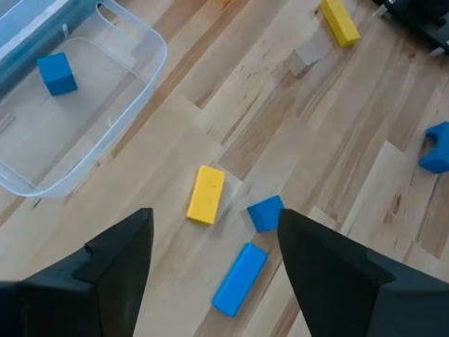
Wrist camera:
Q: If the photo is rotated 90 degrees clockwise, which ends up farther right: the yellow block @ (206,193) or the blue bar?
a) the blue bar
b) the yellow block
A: b) the yellow block
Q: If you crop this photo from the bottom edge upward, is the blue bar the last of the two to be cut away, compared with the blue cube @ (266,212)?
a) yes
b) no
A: b) no
